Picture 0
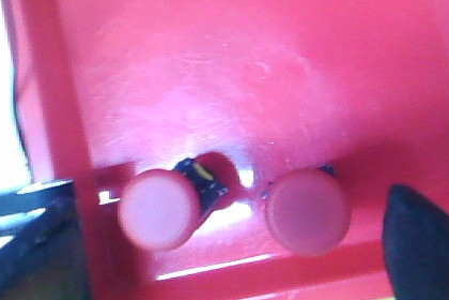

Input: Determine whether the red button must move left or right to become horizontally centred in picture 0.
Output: Left.
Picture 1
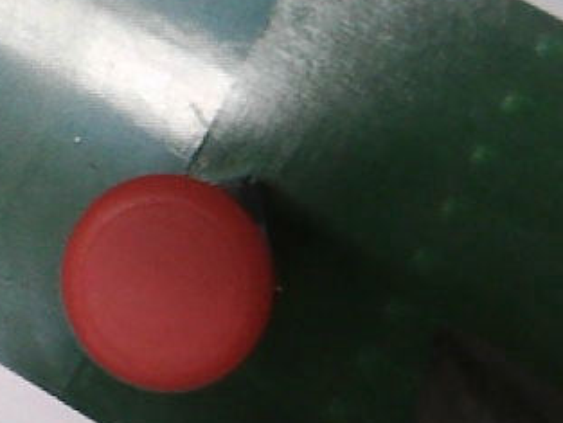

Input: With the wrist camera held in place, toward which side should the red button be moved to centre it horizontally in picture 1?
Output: Right.
